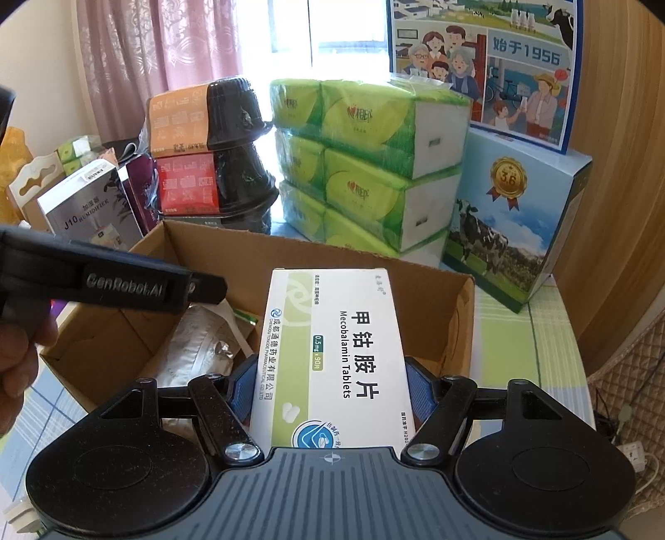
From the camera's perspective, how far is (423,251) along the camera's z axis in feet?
1.113

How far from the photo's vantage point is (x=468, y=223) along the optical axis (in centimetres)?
35.9

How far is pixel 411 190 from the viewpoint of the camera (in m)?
0.268

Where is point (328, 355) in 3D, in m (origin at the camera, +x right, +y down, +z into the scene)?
(-0.002, 0.029, 0.130)

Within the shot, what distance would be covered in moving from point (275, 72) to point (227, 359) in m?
1.316

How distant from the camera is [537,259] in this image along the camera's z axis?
0.966 ft

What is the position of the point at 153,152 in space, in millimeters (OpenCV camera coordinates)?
(-243, -183, 344)

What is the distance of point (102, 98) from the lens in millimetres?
1109

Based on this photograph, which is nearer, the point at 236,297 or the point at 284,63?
the point at 236,297

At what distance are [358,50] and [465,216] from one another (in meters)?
1.237

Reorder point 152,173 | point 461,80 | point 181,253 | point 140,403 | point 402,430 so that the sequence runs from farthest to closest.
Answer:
point 152,173 → point 181,253 → point 461,80 → point 402,430 → point 140,403

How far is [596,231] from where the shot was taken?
409mm

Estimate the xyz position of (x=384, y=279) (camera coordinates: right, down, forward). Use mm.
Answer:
(27, -4, 162)

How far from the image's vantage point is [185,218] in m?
0.400

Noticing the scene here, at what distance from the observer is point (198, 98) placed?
0.988 feet

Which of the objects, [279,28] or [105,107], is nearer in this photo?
[279,28]

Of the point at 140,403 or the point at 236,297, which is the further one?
the point at 236,297

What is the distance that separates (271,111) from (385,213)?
23.8 cm

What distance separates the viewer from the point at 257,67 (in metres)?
1.042

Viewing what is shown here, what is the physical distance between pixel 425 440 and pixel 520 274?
0.336 meters

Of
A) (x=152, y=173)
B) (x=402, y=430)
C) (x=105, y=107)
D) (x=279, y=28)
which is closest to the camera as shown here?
(x=402, y=430)

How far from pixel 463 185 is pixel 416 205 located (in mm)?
102

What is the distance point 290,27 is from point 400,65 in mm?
1149
